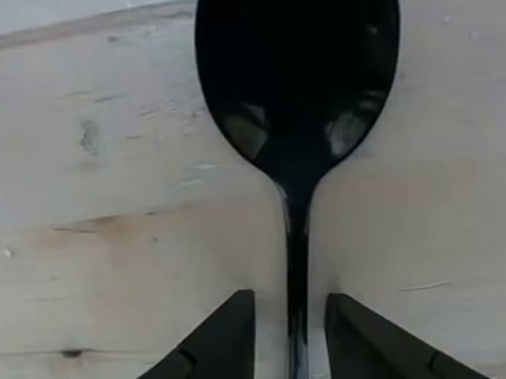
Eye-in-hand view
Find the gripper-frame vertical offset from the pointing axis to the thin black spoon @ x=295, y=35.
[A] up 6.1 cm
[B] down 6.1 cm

A

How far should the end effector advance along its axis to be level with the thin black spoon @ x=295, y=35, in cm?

0.5 cm

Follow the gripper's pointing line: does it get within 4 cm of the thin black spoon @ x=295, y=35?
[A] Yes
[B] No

B

